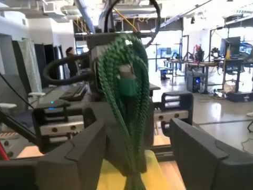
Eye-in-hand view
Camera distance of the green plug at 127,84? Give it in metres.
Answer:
0.098 m
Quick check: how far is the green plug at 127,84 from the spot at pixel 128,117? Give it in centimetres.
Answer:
2.1 cm
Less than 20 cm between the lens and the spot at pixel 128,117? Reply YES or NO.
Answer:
YES
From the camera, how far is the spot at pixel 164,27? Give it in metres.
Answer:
5.022 m
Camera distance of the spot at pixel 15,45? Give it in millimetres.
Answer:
4495 mm
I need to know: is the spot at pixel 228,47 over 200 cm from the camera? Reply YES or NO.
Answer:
YES
